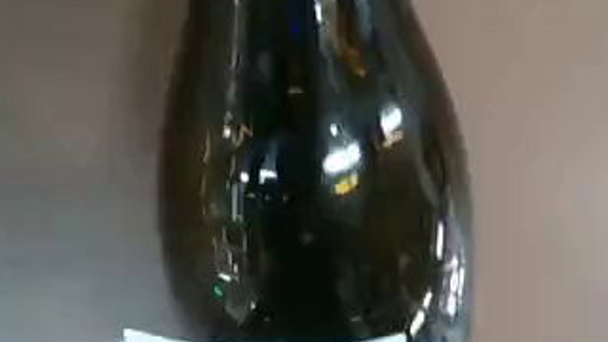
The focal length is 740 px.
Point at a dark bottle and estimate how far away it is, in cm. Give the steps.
Pixel: (314, 181)
Edge pixels: (170, 93), (447, 93)
Apparent span = 447 - 170 = 277 px
True span ~ 6.5 cm
Depth = focal length * true span / apparent span = 740 * 6.5 / 277 = 17.4 cm
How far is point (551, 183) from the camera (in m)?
0.30
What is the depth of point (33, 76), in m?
0.19
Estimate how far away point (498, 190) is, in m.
0.29
